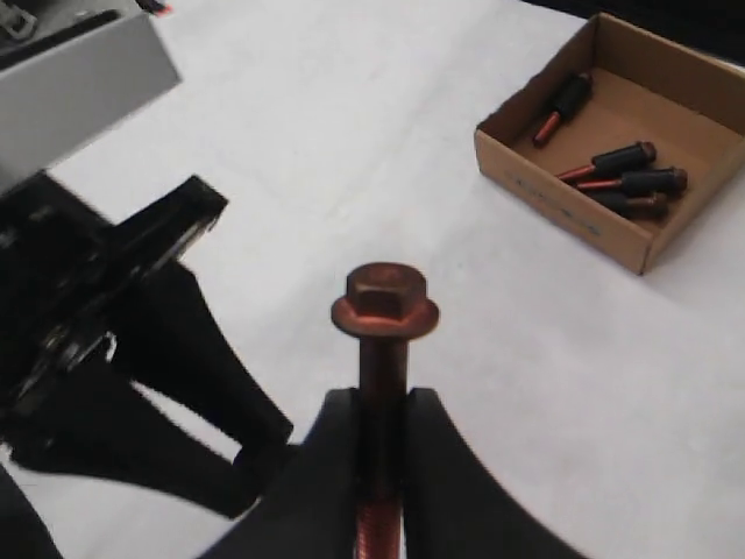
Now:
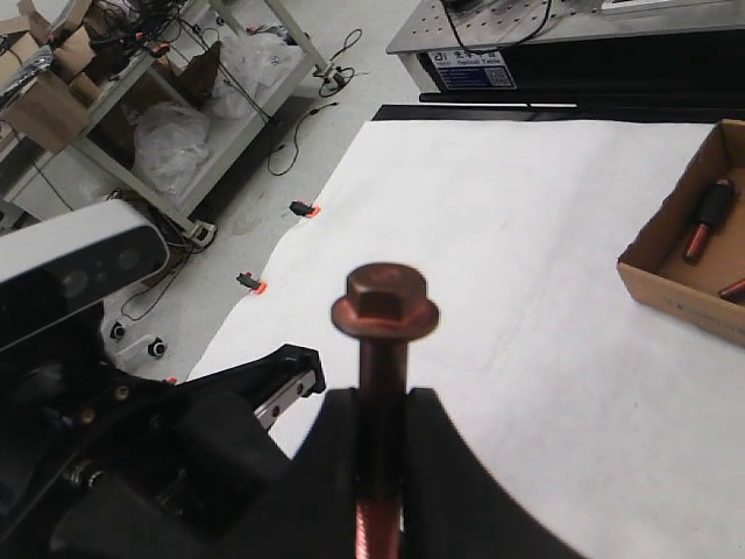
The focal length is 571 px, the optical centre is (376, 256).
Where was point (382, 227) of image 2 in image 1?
[241, 50]
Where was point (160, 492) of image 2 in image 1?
moved
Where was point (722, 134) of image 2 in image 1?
[596, 28]
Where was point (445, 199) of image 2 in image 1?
[316, 35]
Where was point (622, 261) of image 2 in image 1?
[480, 128]
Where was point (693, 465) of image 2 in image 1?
[496, 320]
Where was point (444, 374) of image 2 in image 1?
[284, 214]
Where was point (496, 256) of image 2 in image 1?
[359, 106]
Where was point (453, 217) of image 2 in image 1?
[322, 56]
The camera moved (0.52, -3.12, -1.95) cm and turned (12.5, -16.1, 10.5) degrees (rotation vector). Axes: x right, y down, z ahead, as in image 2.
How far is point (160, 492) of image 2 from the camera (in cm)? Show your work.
Match in image 1: it moved, so can't triangulate
Estimated depth ≈ 15.2 cm
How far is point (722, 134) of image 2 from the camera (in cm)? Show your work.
Match in image 1: (596, 28)
Lens distortion: small
Corrected for the turn = (596, 28) rotated by (-12.5, 16.1, -10.5) degrees = (741, 87)
Parallax in y = 87 - 134 = -47 px
Pixels from centre = 87 - 256 = -169 px
Depth = (focal length * move down - pixels from centre * move ahead) / parallax = (571 * (-3.12) - (-169) * (-1.95)) / (-47) = (-1781.52 - 329.55) / (-47) = -2111.07 / (-47) = 44.9 cm
